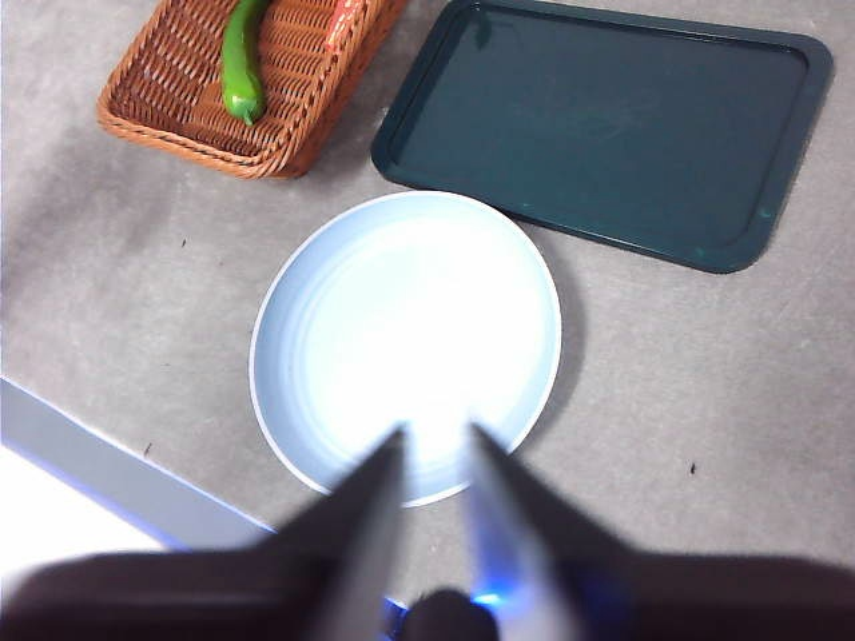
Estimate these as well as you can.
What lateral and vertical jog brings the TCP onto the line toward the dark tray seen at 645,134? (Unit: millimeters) right: 132 mm, up: 43 mm
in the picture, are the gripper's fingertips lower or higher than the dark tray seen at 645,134 lower
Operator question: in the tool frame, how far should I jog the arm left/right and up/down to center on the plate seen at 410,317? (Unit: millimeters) left: 17 mm, down: 69 mm
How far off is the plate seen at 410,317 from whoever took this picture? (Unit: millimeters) 394 mm
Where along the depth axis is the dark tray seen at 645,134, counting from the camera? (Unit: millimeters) 381 mm
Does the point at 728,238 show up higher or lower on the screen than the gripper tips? higher
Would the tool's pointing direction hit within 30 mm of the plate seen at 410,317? nope
